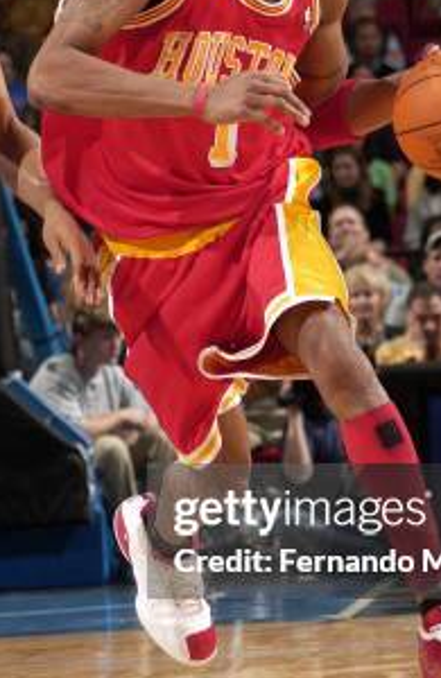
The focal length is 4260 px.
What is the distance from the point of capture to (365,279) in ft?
64.0

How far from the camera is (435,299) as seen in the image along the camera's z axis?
1881cm

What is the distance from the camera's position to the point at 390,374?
15.9 meters

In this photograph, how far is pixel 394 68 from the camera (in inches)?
1021

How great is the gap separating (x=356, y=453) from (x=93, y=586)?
713 cm

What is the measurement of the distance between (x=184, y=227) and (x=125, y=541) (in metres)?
1.25

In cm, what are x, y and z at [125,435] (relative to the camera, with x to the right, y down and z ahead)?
(-41, 41, 1825)

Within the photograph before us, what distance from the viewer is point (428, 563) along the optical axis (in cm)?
949

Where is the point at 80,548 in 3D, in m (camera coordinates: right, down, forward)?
(-0.55, 0.81, 16.62)

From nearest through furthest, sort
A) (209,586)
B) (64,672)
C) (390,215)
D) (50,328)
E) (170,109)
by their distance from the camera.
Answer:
(170,109), (64,672), (209,586), (50,328), (390,215)

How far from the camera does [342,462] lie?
57.7 feet

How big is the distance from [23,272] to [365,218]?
565cm

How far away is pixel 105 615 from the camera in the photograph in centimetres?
1491

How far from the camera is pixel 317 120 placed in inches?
432

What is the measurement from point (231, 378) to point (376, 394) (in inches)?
32.4

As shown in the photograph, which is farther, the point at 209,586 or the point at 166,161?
the point at 209,586

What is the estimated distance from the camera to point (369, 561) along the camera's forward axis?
15.0m

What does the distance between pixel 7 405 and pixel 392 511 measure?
687cm

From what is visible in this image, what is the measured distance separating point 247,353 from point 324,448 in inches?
317

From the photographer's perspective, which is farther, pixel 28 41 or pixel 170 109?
pixel 28 41

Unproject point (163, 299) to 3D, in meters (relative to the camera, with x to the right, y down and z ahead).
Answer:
(-0.14, -0.10, 10.37)

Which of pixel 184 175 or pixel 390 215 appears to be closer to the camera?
pixel 184 175

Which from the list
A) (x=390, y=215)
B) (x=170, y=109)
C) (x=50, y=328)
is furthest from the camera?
(x=390, y=215)
